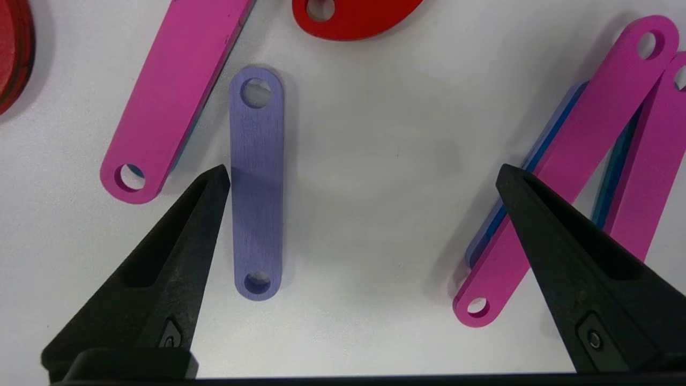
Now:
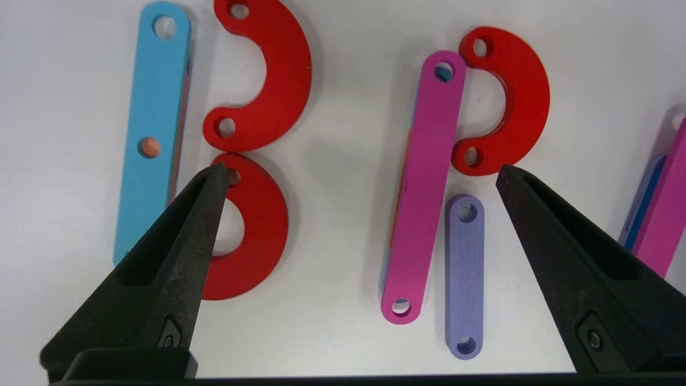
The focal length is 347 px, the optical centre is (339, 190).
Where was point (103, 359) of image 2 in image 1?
on the gripper
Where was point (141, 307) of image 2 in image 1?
on the gripper
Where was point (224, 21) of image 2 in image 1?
out of view
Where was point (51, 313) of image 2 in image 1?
out of view
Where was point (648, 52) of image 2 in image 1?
out of view
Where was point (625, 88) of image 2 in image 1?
out of view
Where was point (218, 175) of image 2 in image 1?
on the gripper
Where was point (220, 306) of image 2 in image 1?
out of view
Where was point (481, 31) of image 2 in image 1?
out of view
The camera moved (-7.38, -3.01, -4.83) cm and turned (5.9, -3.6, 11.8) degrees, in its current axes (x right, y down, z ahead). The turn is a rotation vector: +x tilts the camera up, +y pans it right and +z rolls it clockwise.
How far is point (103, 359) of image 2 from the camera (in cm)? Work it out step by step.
In image 1: it moves with the camera, so can't triangulate
Depth by eye ≈ 5.6 cm
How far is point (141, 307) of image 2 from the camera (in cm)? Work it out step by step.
In image 1: it moves with the camera, so can't triangulate
Depth by eye ≈ 6.8 cm
